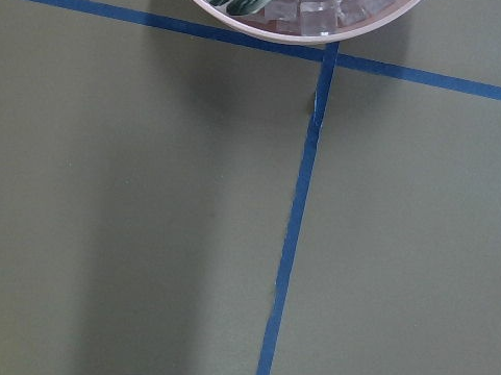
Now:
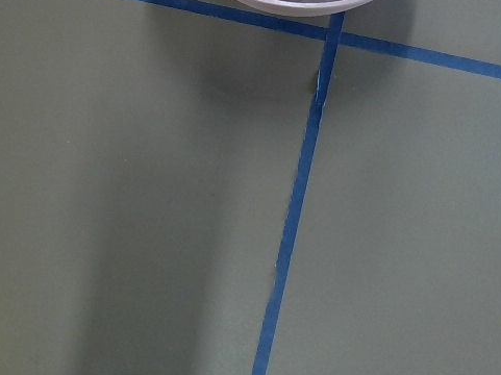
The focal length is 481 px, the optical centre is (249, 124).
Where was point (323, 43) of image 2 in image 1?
[320, 64]
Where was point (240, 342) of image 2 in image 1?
[241, 358]
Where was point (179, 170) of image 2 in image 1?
[180, 191]
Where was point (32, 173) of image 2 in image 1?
[35, 195]
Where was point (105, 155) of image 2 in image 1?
[107, 177]
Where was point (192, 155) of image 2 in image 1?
[192, 176]
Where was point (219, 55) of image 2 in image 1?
[218, 77]
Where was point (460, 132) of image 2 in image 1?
[454, 151]
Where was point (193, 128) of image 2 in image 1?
[193, 149]
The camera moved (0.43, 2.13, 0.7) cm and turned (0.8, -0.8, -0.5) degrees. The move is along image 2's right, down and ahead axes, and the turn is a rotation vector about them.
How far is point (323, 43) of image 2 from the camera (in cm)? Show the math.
Same point in image 1: (320, 64)
Lens distortion: small
Corrected for the turn = (320, 64) rotated by (-0.8, 0.8, 0.5) degrees = (327, 71)
Shift in y = 71 − 43 = 28 px
Pixels from centre = 71 − 124 = -53 px
Depth = (focal length × move down − pixels from centre × move ahead) / shift = (481 × 2.13 − (-53) × 0.7) / 28 = (1024.53 − (-37.1)) / 28 = 1061.63 / 28 = 37.9 cm
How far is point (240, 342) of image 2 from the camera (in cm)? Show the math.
Same point in image 1: (241, 358)
Lens distortion: small
Corrected for the turn = (241, 358) rotated by (-0.8, 0.8, 0.5) degrees = (246, 366)
Shift in y = 366 − 342 = 24 px
Pixels from centre = 366 − 124 = 242 px
Depth = (focal length × move down − pixels from centre × move ahead) / shift = (481 × 2.13 − 242 × 0.7) / 24 = (1024.53 − 169.4) / 24 = 855.13 / 24 = 35.6 cm
